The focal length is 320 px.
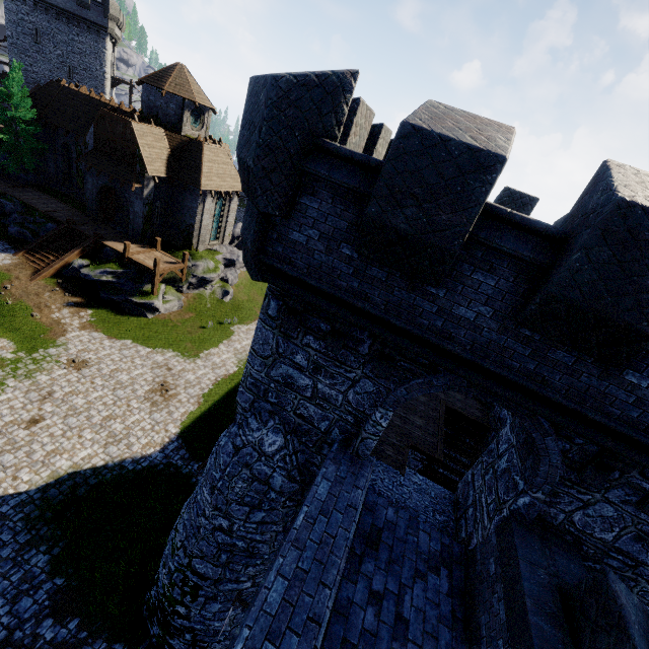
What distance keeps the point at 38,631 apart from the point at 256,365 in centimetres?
1261

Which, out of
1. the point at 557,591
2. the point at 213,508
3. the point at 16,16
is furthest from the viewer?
the point at 16,16

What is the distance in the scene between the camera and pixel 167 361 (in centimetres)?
2281

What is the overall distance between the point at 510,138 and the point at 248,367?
6442 millimetres

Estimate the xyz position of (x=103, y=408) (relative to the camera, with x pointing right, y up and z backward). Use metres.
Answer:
(-12.29, -4.66, -18.08)

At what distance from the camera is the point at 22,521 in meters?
12.9

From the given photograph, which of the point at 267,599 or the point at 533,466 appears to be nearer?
the point at 267,599

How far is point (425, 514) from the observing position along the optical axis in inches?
324

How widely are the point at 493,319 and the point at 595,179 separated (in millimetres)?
2213

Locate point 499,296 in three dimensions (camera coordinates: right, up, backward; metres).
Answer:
(2.57, 0.41, -4.77)

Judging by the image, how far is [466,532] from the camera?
7.45 metres

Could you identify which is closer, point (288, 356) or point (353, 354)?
point (353, 354)

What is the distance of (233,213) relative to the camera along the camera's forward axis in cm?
3319

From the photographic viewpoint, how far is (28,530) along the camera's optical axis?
42.0ft

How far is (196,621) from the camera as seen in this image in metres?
10.0

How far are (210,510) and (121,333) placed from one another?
64.7 ft

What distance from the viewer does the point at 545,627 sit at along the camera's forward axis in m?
4.70

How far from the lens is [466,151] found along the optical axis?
12.8 feet

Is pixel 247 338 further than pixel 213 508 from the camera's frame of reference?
Yes

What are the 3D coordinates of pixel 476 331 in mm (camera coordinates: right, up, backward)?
(2360, -103, -5051)

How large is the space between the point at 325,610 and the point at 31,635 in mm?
12959

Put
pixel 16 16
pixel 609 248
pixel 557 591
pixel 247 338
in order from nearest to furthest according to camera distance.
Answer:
pixel 609 248 → pixel 557 591 → pixel 247 338 → pixel 16 16

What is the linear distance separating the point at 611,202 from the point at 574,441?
4.05 m
